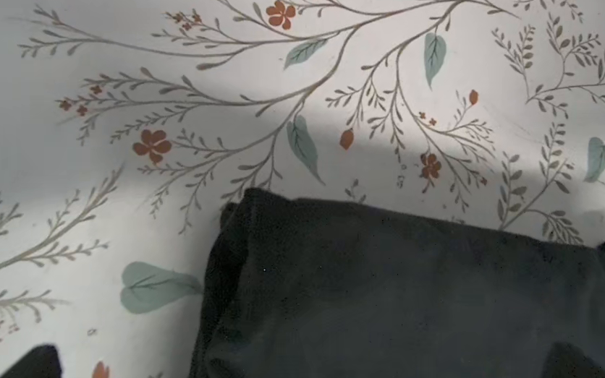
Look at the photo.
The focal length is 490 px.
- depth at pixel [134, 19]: 21 centimeters.
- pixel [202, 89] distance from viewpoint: 22 centimeters.
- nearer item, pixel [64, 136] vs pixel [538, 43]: Pixel [64, 136].
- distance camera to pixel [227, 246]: 19 centimeters.
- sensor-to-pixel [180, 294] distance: 21 centimeters.
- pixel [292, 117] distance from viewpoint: 23 centimeters.
